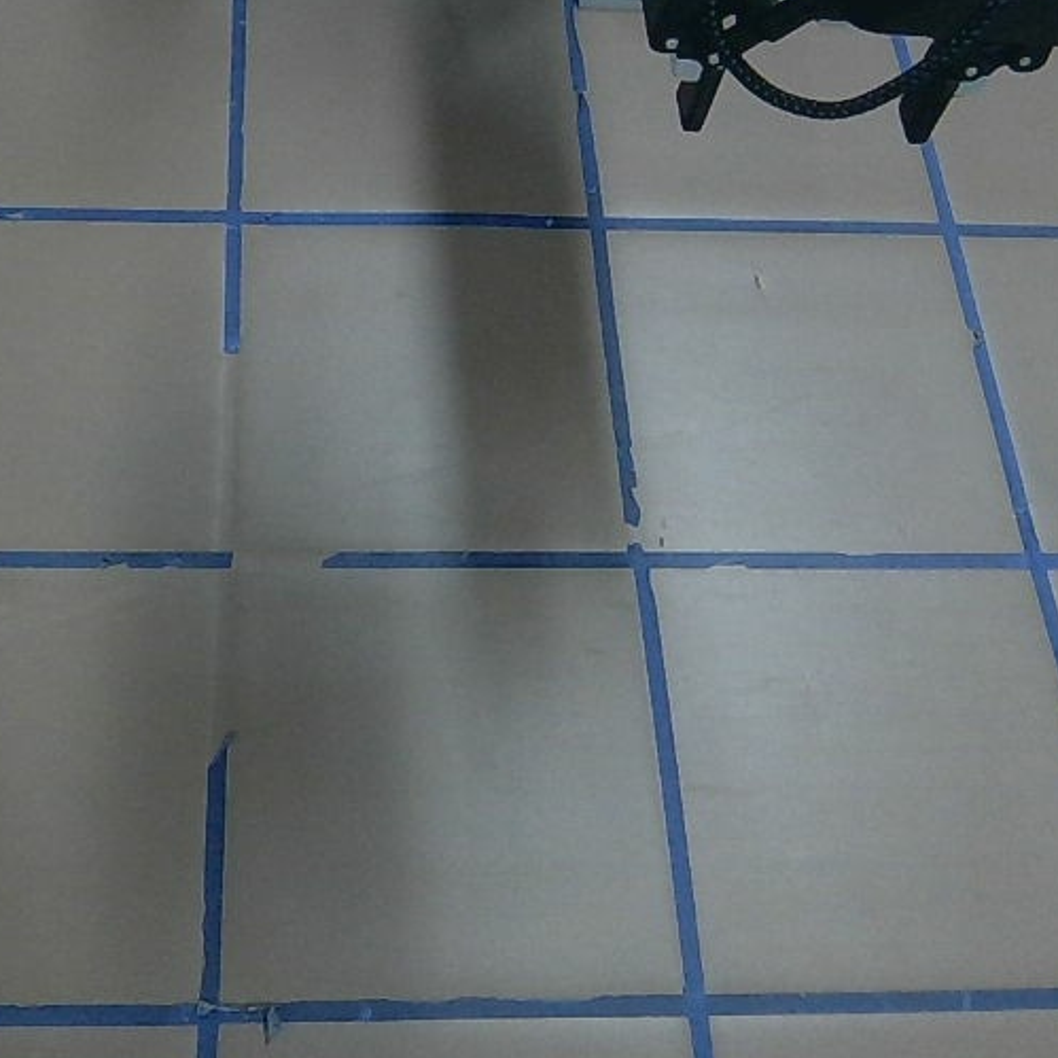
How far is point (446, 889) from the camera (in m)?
0.766
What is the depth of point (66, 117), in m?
1.002
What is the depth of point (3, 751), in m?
0.796
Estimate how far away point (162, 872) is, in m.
0.767
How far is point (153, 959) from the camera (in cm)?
74.2
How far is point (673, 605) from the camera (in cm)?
85.2
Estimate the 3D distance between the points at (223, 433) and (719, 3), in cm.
43.6
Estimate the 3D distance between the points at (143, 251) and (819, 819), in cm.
52.2
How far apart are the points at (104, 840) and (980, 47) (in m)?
0.563
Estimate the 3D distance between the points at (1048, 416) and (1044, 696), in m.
0.183
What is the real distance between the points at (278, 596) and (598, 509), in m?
0.197
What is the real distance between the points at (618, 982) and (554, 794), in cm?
9.7
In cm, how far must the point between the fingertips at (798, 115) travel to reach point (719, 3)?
6.8
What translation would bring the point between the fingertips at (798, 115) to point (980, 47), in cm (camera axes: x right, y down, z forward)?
5.3, -1.8, -4.9
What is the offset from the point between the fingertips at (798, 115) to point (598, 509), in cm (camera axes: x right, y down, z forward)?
-3.4, 19.2, 27.7
